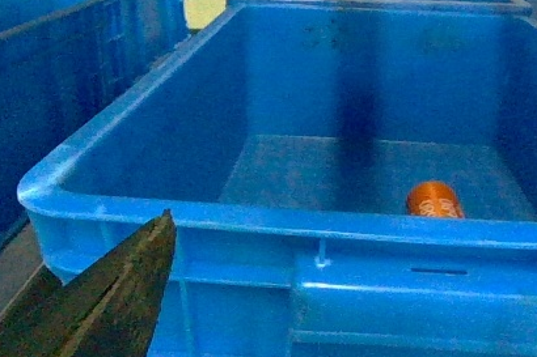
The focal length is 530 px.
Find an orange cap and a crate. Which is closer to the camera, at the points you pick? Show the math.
Orange cap: pixel (431, 199), depth: about 41.8 cm
Crate: pixel (284, 162), depth: about 56.1 cm
Comparison: 41.8 < 56.1
Closer to the camera: orange cap
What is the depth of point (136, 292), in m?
0.085
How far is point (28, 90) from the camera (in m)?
0.459
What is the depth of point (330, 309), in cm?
18.1
